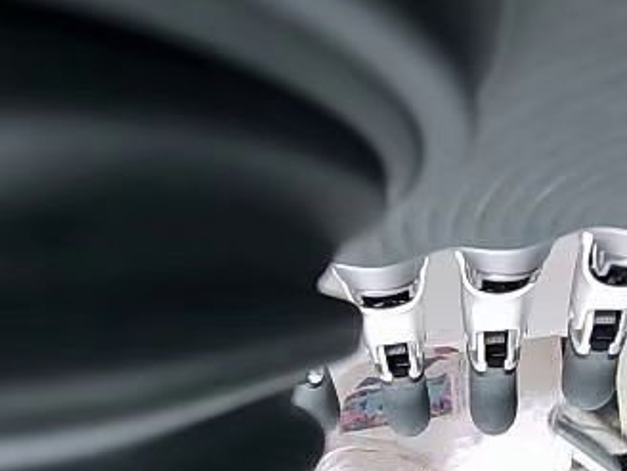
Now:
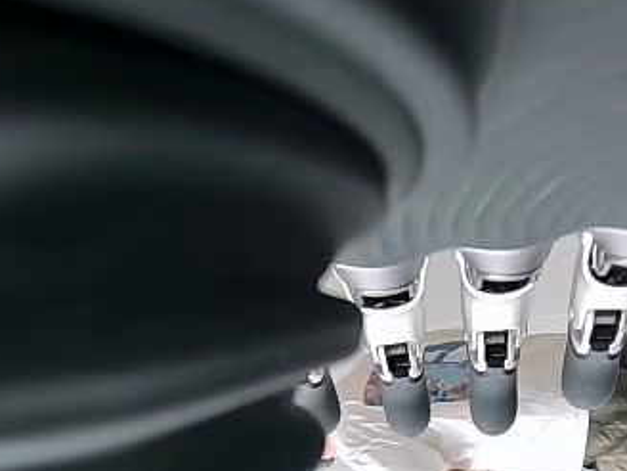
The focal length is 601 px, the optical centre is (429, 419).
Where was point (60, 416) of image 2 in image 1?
on the gripper
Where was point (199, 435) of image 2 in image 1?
on the gripper
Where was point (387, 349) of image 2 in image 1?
on the gripper
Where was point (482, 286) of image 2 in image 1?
on the gripper
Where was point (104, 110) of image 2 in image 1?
on the gripper
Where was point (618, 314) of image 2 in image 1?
on the gripper
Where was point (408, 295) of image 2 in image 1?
on the gripper
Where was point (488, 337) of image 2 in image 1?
on the gripper
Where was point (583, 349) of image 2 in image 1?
on the gripper
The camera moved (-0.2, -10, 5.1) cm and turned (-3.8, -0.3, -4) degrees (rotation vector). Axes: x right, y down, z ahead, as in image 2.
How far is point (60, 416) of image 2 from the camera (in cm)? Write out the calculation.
Match in image 1: it moves with the camera, so can't triangulate
Depth ≈ 5.1 cm
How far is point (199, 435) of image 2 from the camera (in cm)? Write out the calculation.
Match in image 1: it moves with the camera, so can't triangulate
Depth ≈ 6.3 cm
